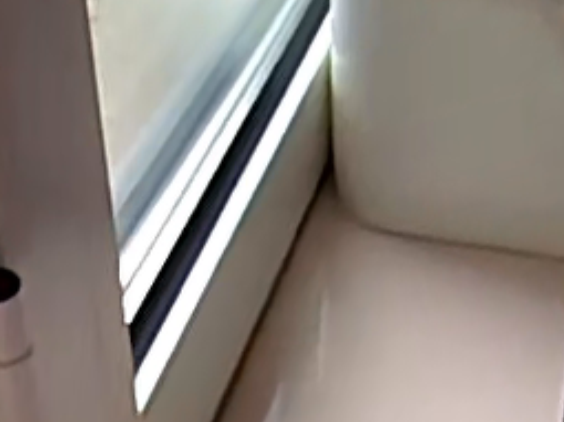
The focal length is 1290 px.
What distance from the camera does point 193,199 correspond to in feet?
1.876

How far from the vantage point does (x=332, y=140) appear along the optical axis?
668 millimetres

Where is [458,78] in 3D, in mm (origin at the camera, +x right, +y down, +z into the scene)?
(82, -62, 599)

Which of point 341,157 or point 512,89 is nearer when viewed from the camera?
point 512,89

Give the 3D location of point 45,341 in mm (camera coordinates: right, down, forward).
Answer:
(-145, 80, 798)

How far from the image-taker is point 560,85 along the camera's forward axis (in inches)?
23.66

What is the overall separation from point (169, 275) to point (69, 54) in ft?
0.814

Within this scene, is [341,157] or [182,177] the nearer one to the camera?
[182,177]

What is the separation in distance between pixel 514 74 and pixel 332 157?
118mm

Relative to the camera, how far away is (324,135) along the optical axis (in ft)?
2.171

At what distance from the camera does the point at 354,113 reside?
0.645 meters

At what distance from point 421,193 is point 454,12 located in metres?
0.114

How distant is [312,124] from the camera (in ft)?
2.138

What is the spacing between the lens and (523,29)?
57.7 centimetres

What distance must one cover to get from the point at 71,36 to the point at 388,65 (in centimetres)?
20.2

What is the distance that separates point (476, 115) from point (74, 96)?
0.258 m

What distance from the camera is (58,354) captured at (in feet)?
2.622

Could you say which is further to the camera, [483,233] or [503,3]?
[483,233]

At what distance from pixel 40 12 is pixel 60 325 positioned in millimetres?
207

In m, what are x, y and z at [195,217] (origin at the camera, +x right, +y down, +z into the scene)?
(-0.037, 0.003, 0.554)

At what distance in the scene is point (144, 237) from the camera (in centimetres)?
55.2
